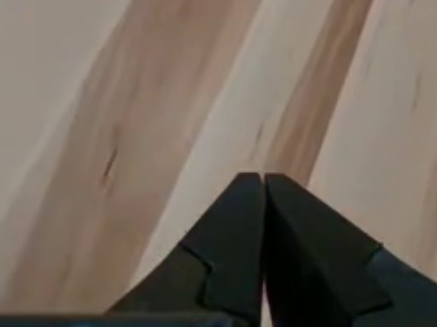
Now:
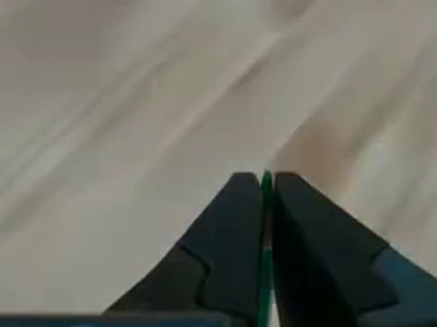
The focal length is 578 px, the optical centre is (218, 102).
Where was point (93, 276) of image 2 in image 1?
[19, 23]
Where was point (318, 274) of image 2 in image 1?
on the gripper
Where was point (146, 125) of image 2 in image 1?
out of view
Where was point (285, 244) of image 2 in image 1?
on the gripper
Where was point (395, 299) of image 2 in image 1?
on the gripper
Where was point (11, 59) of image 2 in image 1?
out of view
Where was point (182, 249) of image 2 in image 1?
on the gripper
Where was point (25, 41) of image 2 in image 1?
out of view
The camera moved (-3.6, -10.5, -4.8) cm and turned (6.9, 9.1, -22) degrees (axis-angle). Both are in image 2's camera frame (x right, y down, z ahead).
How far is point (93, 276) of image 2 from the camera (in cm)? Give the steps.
In image 1: (19, 23)
Lens distortion: small
Corrected for the turn = (19, 23) rotated by (-6.9, -9.1, 22) degrees = (-50, -1)
Parallax in y = -1 − 276 = -277 px
Pixels from centre = -1 − 102 = -103 px
Depth = (focal length × move down − pixels from centre × move ahead) / parallax = (578 × (-10.5) − (-103) × (-4.8)) / (-277) = (-6069 − 494.4) / (-277) = -6563.4 / (-277) = 23.7 cm
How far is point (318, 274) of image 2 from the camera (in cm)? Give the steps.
In image 1: it moves with the camera, so can't triangulate
Depth ≈ 6.9 cm
